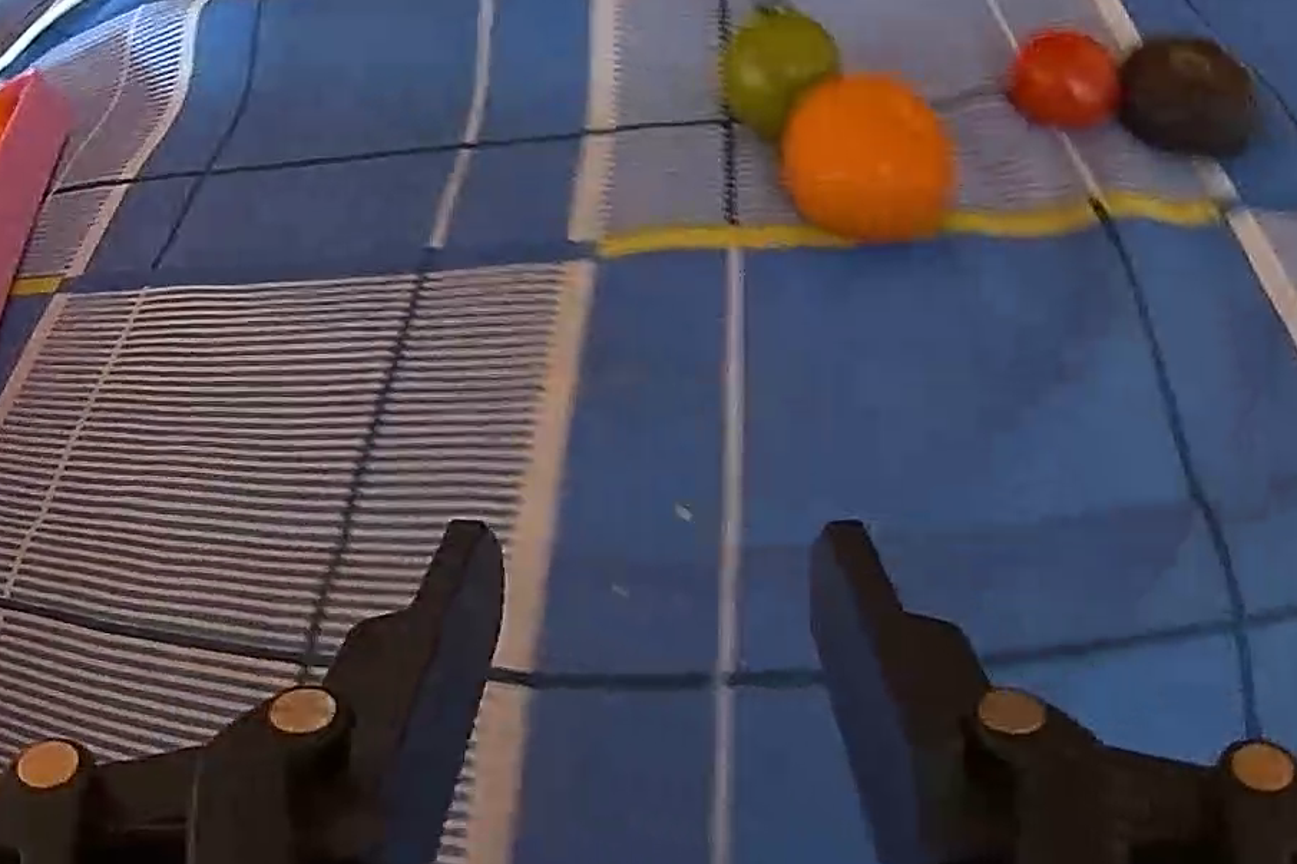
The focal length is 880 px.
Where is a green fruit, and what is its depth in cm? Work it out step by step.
Position in the image: (777, 63)
Edge pixels: (728, 113), (813, 20)
Size in pixels = √((813 − 728)² + (113 − 20)²) = 126 px
Real size ≈ 3.4 cm
Distance from the camera = focal length × real size ÷ size in pixels = 880 × 3.4 ÷ 126 = 23.7 cm
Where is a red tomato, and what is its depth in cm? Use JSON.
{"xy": [1064, 78], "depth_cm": 20.9}
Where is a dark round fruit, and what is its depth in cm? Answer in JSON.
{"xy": [1190, 92], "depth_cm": 19.7}
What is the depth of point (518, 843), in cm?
12.4
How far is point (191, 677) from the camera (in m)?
0.149
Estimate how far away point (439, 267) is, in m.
0.220
